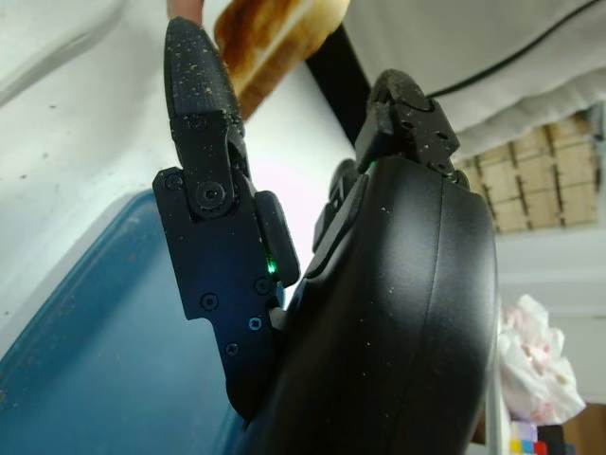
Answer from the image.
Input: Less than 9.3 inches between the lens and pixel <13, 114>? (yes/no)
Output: yes
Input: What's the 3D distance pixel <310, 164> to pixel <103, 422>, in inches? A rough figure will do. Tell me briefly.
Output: Around 12 inches.
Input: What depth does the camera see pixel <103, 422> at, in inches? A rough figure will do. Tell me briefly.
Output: It's 6 inches away.
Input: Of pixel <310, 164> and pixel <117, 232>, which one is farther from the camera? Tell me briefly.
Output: My answer is pixel <310, 164>.
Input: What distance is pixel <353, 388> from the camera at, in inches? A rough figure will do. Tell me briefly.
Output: Pixel <353, 388> sits about 2 inches away.
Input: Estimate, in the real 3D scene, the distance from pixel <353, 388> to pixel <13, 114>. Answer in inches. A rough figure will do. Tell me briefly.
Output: About 8 inches apart.
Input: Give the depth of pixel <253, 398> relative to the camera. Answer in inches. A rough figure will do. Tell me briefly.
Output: It's 3 inches away.
